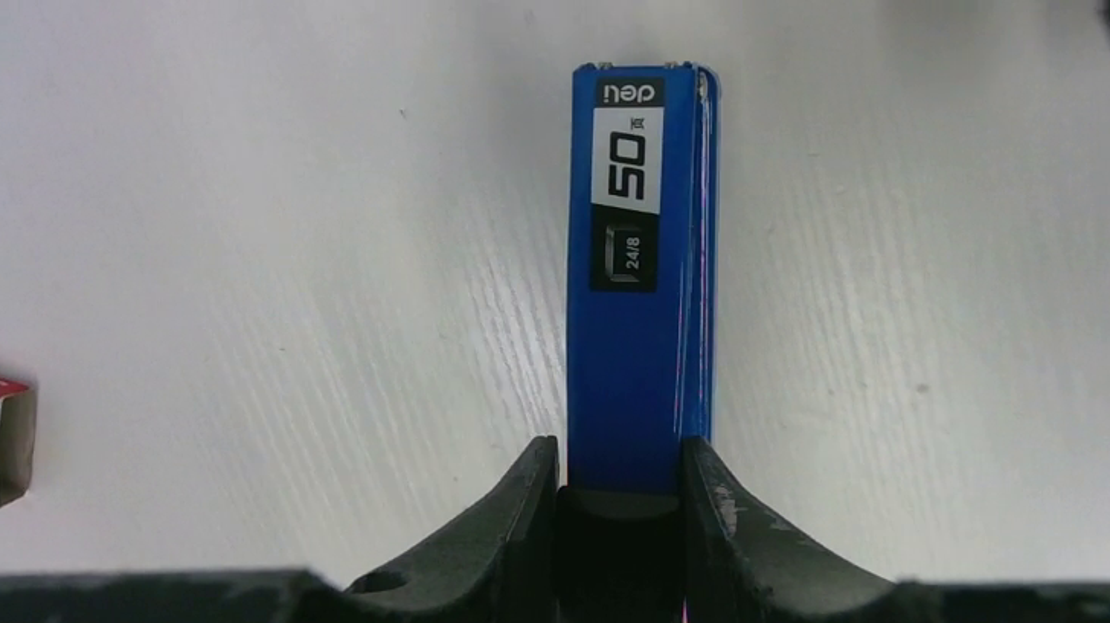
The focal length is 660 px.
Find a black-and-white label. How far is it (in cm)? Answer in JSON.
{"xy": [627, 99], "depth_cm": 11.8}
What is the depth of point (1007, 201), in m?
0.18
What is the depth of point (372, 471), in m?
0.21
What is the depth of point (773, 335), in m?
0.20
